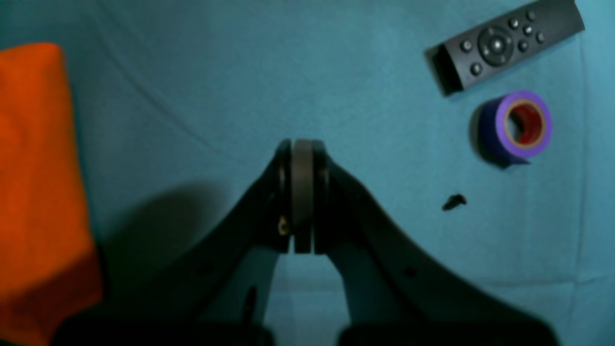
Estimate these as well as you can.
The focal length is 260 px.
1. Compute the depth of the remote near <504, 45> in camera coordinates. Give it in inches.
7.7 in
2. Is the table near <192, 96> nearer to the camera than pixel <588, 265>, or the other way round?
The table near <192, 96>
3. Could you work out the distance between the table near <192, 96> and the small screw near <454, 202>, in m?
0.200 m
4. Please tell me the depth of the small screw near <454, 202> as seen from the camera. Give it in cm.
20.1 cm
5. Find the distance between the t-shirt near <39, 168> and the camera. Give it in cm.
14.0 cm
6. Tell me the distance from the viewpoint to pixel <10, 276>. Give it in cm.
13.5 cm
